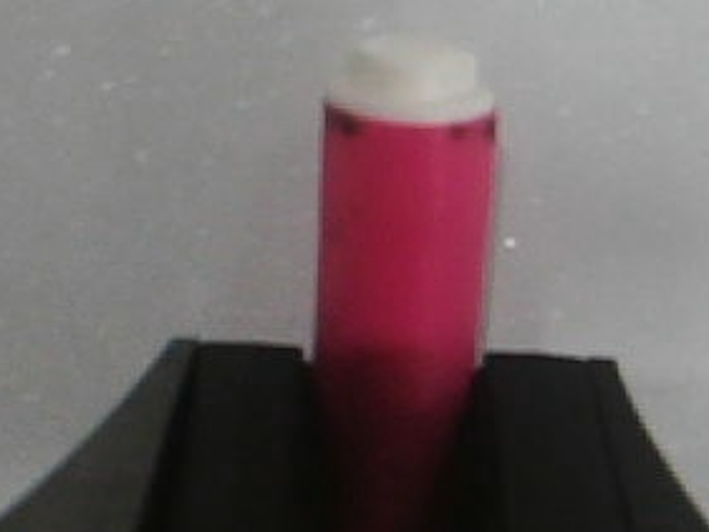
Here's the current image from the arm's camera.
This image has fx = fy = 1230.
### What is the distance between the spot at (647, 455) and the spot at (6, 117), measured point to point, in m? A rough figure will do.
About 0.08 meters

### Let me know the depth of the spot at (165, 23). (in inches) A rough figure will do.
About 5 inches

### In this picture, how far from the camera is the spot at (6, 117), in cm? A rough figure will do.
About 14 centimeters

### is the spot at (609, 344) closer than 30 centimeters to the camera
Yes

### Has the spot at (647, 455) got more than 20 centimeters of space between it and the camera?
No

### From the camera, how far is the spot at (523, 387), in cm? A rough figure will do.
About 11 centimeters

